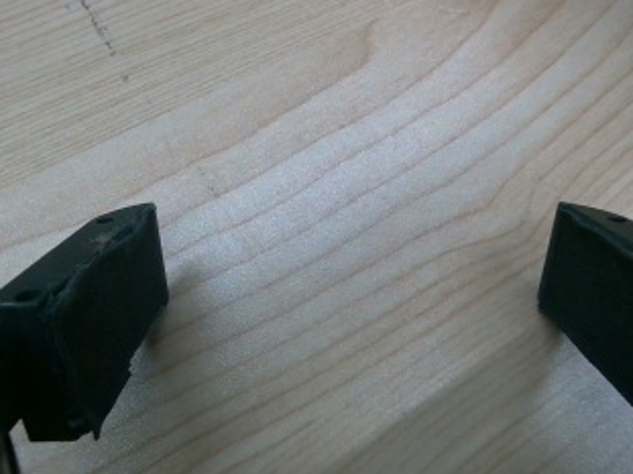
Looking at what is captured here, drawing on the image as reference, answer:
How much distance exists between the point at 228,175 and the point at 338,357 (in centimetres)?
5.1

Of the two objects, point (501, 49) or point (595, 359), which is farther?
point (501, 49)

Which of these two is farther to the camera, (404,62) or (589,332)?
(404,62)

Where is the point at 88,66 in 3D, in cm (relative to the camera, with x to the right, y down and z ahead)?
(-6.4, -4.8, 12.4)

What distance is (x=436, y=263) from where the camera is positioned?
101 mm

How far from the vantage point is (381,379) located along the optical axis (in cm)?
9.0

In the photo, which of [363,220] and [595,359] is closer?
[595,359]

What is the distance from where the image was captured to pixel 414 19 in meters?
0.133

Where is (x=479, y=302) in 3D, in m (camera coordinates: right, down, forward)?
(0.036, 0.014, 0.097)

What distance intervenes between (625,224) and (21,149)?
0.137 metres

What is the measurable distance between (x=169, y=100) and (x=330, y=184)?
0.050 m

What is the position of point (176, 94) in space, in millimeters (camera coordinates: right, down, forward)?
(-38, -39, 120)

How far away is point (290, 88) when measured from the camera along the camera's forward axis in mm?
121

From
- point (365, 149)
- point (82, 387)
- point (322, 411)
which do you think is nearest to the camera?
point (82, 387)

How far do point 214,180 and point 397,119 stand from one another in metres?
0.051

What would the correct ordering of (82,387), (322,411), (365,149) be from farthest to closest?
(365,149), (322,411), (82,387)

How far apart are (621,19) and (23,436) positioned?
0.188m

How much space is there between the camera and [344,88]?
121 millimetres

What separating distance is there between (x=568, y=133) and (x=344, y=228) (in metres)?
0.067

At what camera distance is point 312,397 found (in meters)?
0.089

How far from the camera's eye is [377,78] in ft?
0.404

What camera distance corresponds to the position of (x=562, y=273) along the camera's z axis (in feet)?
0.274

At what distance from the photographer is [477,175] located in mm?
110
